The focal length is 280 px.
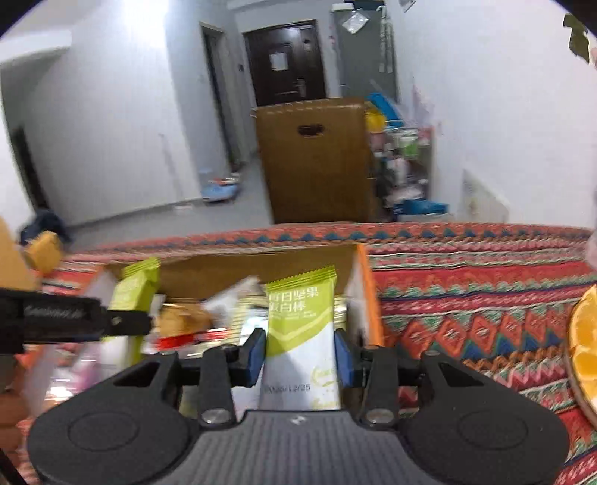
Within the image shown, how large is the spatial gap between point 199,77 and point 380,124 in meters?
2.000

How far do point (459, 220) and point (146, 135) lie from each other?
2.773 meters

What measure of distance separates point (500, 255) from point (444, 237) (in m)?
0.090

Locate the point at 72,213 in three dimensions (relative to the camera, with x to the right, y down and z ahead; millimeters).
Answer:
(-3250, -800, 2917)

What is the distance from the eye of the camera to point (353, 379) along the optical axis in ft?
0.303

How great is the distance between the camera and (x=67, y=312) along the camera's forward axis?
0.320ft

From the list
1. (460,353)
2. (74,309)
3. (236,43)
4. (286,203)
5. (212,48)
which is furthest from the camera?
(236,43)

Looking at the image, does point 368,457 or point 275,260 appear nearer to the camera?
point 368,457

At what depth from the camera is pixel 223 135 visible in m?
3.083

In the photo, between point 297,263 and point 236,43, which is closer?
point 297,263

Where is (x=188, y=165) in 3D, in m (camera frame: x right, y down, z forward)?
(-1.089, -1.019, 2.431)

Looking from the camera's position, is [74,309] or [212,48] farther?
[212,48]

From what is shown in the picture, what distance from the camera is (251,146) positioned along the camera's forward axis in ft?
13.243

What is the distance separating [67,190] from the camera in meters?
2.698

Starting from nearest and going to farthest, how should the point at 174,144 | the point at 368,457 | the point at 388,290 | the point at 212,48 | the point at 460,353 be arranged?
the point at 368,457 → the point at 460,353 → the point at 388,290 → the point at 174,144 → the point at 212,48

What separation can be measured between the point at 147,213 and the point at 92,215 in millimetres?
1039

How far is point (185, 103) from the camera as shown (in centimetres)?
218.6

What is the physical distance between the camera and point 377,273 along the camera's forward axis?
1.074 ft

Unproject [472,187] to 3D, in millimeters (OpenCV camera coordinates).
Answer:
(748, -355, 1002)

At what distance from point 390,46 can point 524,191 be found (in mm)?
2236

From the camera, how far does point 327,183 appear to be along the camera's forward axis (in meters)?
0.948

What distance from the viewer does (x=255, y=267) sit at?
0.281 m

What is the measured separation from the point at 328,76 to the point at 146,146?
116.28 inches
